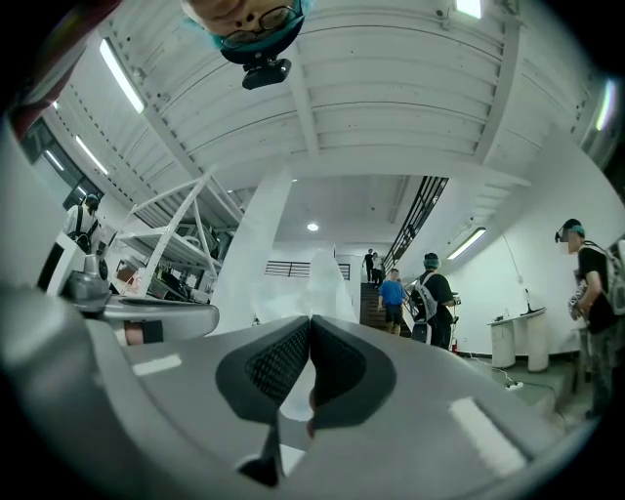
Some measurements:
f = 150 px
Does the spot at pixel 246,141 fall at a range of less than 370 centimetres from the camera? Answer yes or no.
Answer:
Yes.
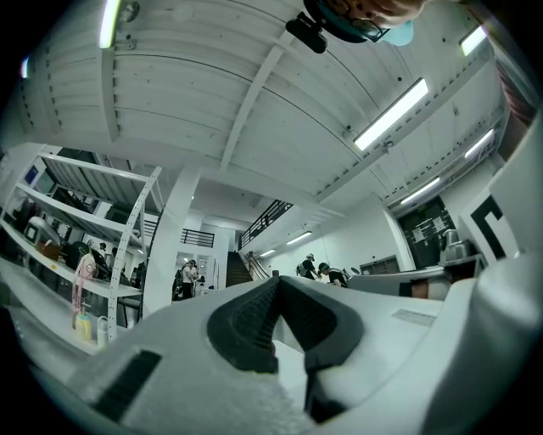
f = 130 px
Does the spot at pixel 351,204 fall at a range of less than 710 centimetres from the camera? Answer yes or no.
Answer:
Yes.
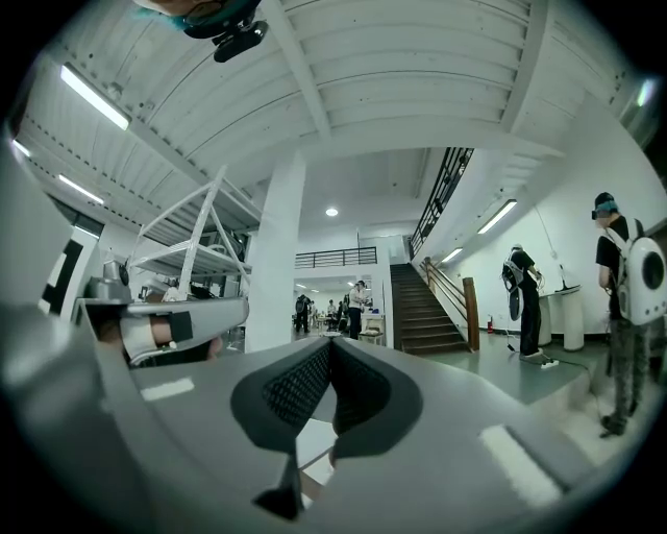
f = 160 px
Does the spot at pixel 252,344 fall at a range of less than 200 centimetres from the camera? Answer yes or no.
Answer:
Yes.
